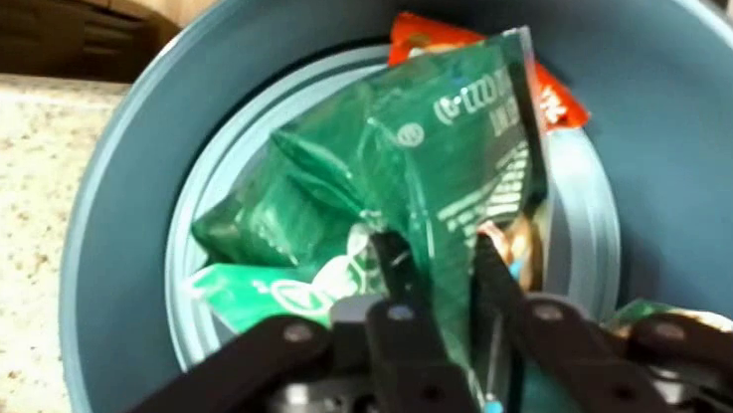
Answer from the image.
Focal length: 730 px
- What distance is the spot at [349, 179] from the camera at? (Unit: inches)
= 6.2
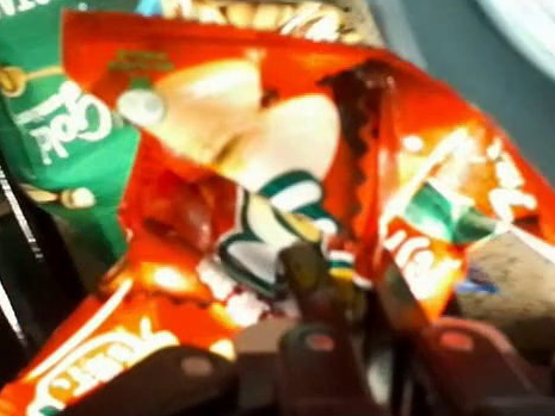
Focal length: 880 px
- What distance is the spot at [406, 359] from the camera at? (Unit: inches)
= 5.6
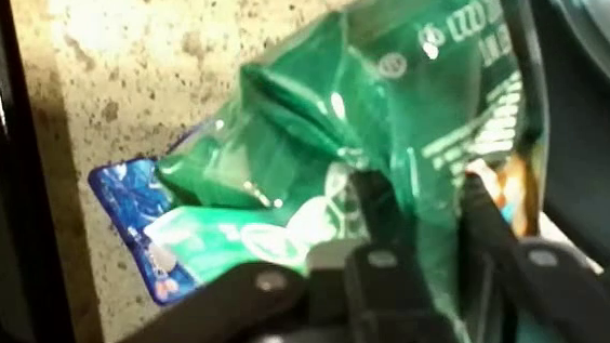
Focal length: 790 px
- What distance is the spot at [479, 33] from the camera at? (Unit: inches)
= 6.5
